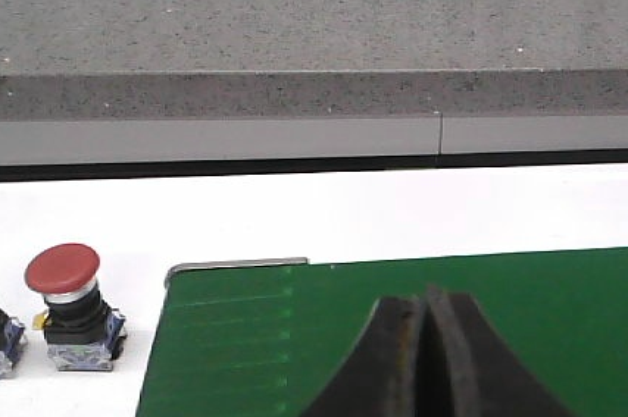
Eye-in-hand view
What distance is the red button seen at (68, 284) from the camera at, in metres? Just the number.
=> 0.392
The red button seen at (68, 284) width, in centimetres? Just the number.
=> 3.7
